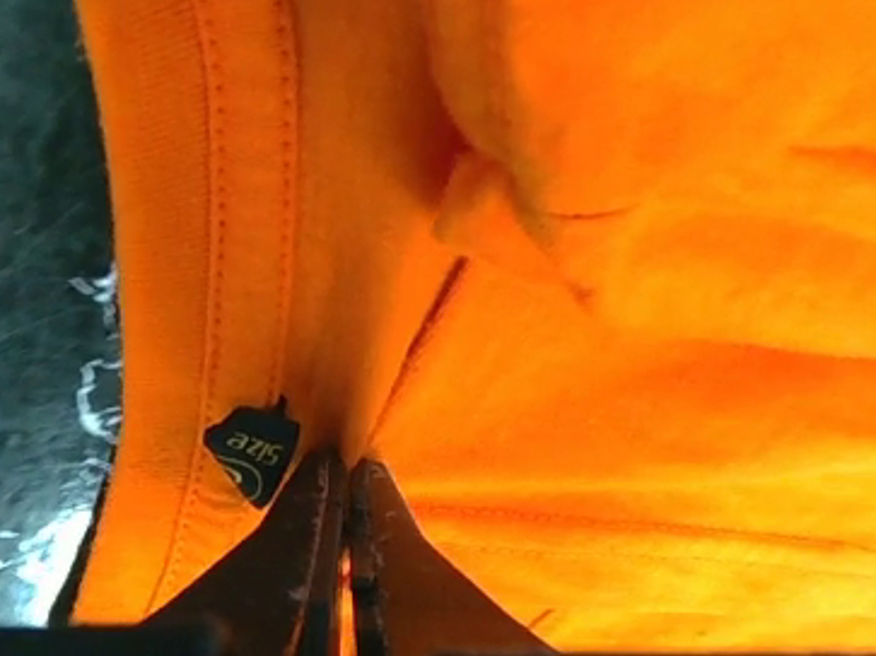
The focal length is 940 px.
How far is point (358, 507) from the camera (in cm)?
11.6
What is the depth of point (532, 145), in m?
0.12
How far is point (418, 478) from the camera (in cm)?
14.7
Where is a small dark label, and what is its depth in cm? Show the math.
Position in the image: (252, 442)
Endpoints: (227, 474), (295, 425)
Size in the image = sqrt((295 - 227)^2 + (474 - 425)^2) = 84 px
Physical size: about 1.2 cm
Distance from the camera = focal length * physical size / size in the image = 940 * 1.2 / 84 = 13.4 cm
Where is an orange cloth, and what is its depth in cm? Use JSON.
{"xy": [633, 141], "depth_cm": 11.6}
